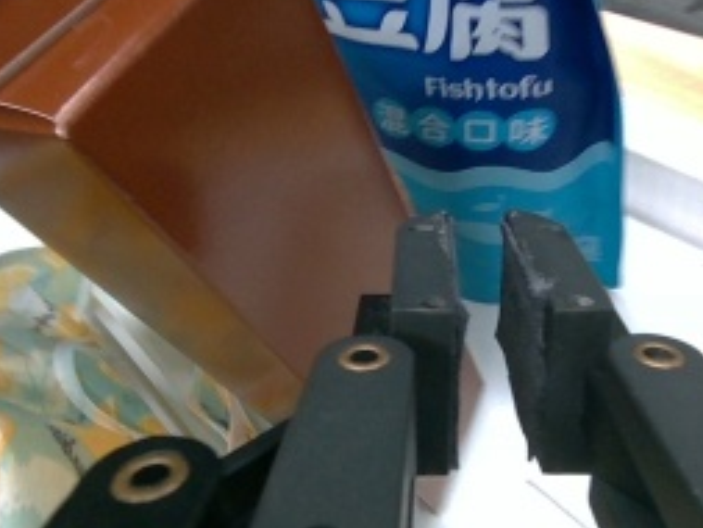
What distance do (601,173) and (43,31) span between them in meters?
0.163

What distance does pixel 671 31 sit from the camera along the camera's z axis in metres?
0.363

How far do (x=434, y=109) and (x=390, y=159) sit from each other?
0.115 feet

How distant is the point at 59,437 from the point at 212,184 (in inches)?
4.45

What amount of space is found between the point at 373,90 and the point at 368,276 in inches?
2.92

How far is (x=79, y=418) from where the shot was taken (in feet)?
0.762

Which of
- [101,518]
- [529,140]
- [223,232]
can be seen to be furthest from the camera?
[529,140]

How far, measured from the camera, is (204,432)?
220 mm

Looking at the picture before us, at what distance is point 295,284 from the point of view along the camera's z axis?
134mm

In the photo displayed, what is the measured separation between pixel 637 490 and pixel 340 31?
0.521 ft

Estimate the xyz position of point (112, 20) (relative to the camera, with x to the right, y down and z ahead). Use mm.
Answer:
(-37, -39, 100)

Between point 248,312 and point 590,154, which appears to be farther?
point 590,154

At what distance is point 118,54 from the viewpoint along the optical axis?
0.093m

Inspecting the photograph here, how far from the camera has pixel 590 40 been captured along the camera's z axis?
5.89 inches

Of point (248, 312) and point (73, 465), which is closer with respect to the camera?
point (248, 312)

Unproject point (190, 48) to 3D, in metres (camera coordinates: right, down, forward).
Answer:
(-0.025, -0.034, 0.099)

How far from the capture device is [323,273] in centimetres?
12.7

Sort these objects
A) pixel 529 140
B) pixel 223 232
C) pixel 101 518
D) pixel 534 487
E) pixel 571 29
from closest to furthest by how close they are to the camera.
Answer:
pixel 101 518, pixel 223 232, pixel 571 29, pixel 529 140, pixel 534 487

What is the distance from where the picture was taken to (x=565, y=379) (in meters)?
0.075

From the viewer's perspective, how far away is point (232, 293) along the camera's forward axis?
0.121m

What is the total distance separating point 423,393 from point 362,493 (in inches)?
1.03

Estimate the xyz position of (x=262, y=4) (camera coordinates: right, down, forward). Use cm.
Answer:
(-1.5, -4.5, 10.6)

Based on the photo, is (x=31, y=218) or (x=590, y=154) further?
(x=590, y=154)
